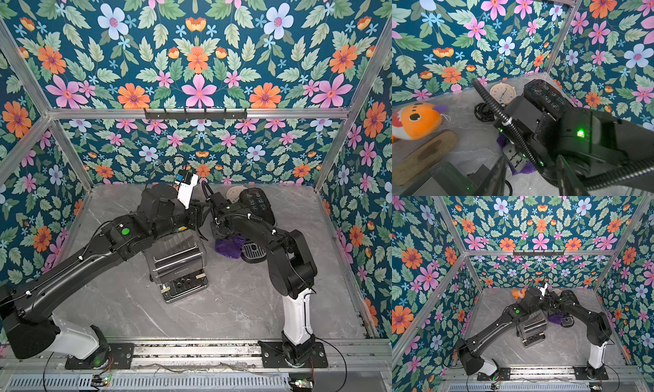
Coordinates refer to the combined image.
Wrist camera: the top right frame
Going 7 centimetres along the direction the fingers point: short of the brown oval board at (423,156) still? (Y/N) Y.
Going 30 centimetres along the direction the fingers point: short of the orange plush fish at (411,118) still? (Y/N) N.
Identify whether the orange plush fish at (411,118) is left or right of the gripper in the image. Confirmed: left.
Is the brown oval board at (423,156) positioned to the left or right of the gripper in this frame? Left, as far as I can tell.
